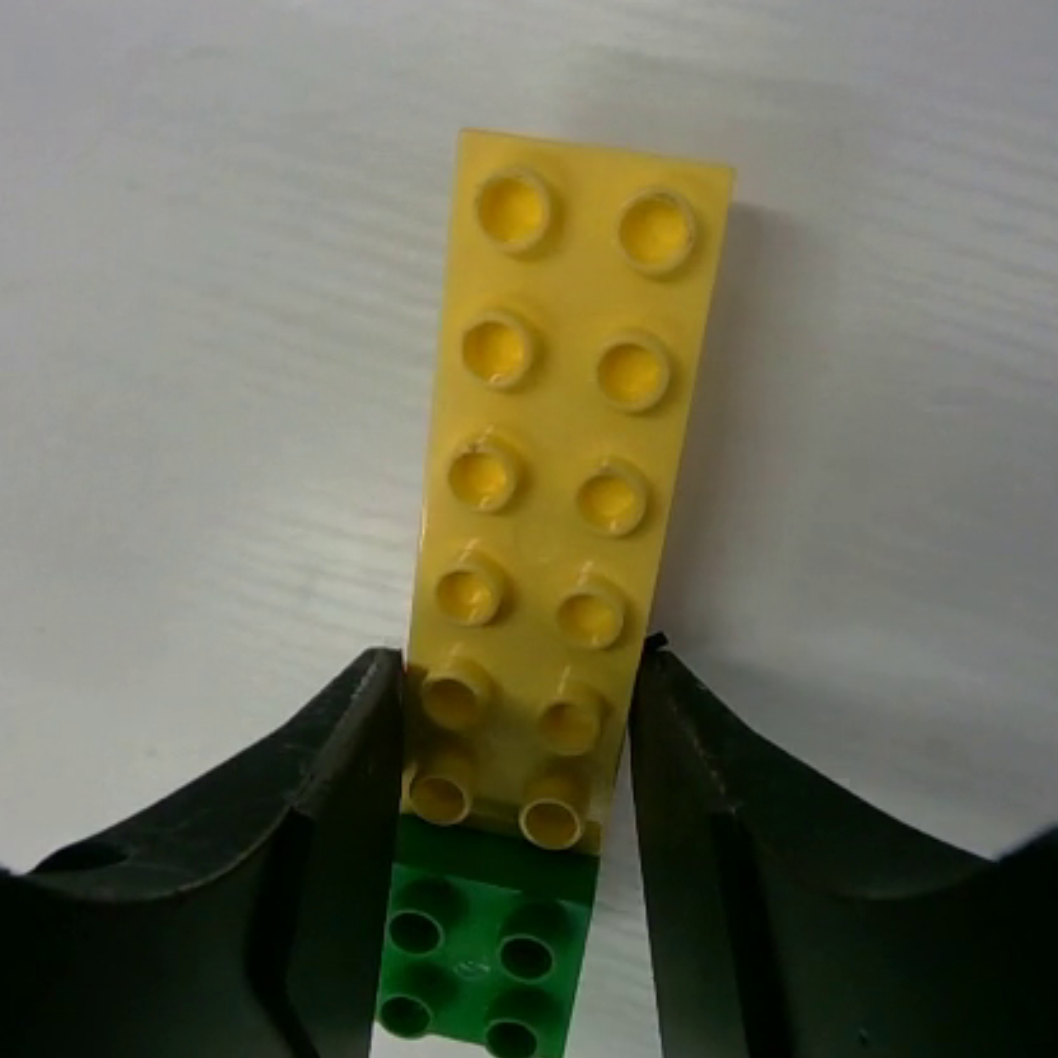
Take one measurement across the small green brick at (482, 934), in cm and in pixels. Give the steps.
Actual span ≈ 3.1 cm
Opposite edges: (461, 1038), (503, 836)
Span in pixels = √((503 − 461)² + (1038 − 836)²) = 206 px
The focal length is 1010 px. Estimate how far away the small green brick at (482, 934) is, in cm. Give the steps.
Distance from the camera = focal length × actual span / span in pixels = 1010 × 3.1 / 206 = 15.2 cm
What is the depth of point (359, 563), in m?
0.165
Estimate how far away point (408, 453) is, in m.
0.157
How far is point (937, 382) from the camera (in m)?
0.134
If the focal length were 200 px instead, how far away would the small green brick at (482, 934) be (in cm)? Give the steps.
Distance from the camera = focal length × actual span / span in pixels = 200 × 3.1 / 206 = 3.0 cm
